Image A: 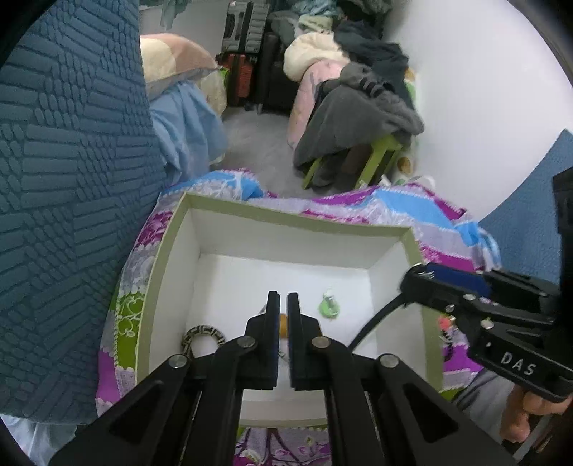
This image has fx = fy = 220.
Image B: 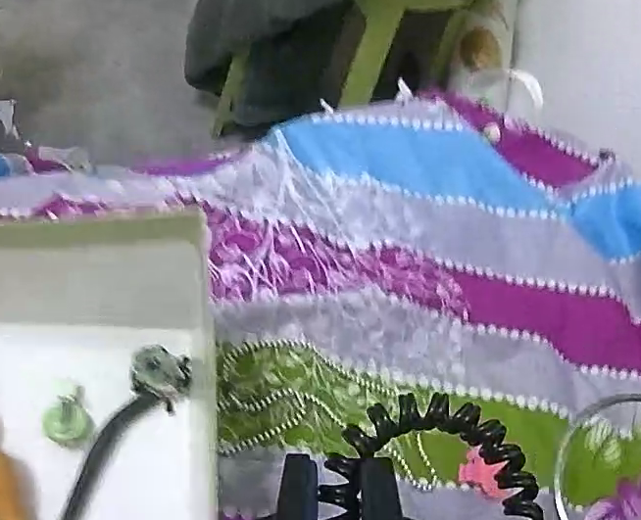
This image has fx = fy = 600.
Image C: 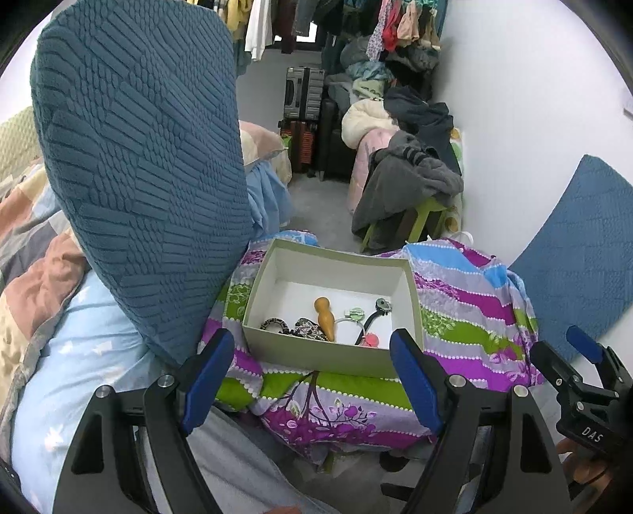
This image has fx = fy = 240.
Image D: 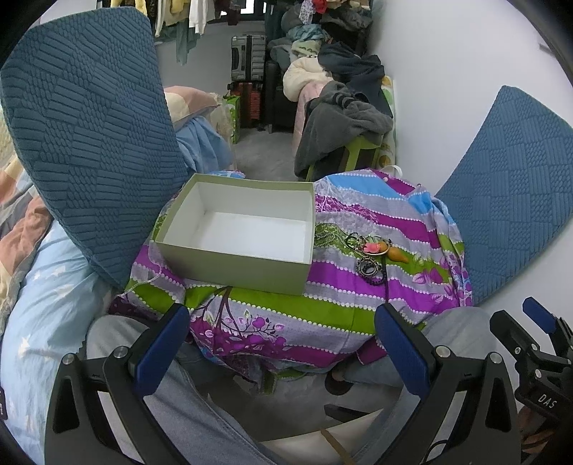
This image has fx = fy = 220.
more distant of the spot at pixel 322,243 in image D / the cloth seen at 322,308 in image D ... the spot at pixel 322,243 in image D
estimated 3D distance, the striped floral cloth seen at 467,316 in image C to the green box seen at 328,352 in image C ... 37.3 cm
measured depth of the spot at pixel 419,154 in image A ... 77.6 cm
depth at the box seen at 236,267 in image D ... 32.6 cm
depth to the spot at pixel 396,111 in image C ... 101.3 cm
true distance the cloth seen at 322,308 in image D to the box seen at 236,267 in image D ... 16.4 cm
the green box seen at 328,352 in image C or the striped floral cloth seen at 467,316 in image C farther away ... the striped floral cloth
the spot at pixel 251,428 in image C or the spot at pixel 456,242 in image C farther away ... the spot at pixel 456,242 in image C
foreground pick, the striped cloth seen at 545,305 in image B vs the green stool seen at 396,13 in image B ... the striped cloth
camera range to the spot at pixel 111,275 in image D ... 28.6 cm
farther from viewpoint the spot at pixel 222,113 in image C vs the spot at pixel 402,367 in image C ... the spot at pixel 222,113 in image C
